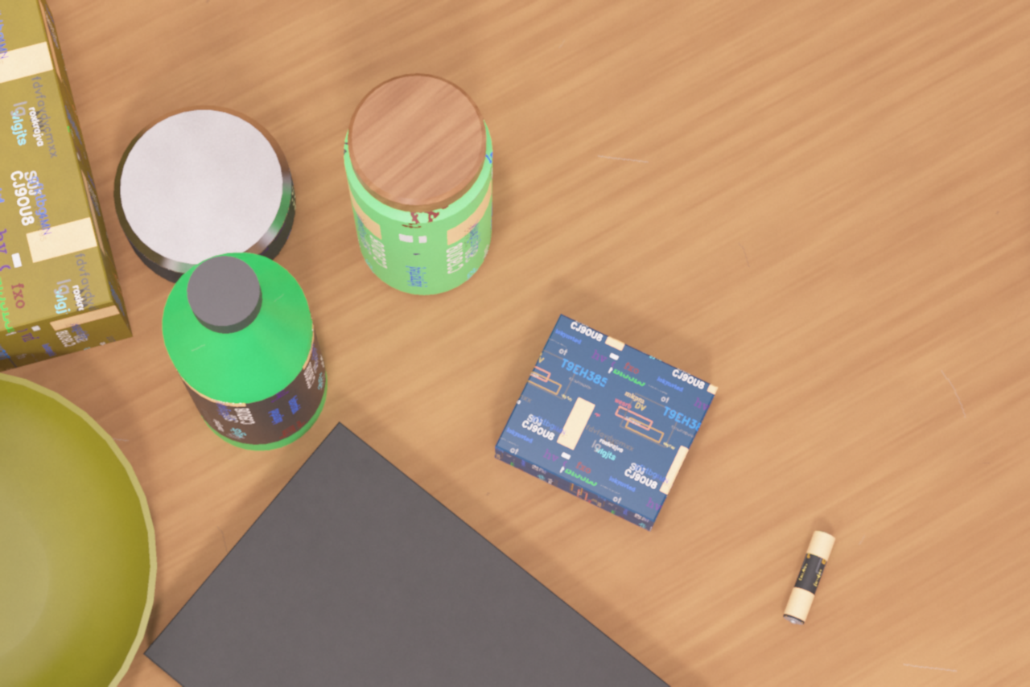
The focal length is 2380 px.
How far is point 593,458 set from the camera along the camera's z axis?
1.110m

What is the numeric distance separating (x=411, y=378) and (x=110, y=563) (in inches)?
6.59

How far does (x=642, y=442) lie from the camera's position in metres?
1.112

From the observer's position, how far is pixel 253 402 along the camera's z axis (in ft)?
3.410

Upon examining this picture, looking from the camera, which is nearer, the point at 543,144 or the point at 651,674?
the point at 651,674

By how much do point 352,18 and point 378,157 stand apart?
0.190 m

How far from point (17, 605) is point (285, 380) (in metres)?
0.189

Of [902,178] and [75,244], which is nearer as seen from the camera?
[75,244]

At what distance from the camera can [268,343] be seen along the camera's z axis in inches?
39.68

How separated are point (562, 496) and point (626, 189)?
0.515 feet

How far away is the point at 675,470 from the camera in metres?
1.109

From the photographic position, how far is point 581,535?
1.130m

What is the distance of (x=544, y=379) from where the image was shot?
1119 millimetres

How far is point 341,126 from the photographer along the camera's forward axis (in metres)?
1.179

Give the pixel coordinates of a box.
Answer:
(604, 422)

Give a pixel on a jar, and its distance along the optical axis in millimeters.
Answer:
[420,183], 1021 millimeters

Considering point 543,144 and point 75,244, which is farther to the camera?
point 543,144

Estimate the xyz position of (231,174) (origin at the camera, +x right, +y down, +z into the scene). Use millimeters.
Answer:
(-135, -80, 1135)

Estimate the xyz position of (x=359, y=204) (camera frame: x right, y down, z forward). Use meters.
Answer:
(-0.069, -0.062, 1.056)
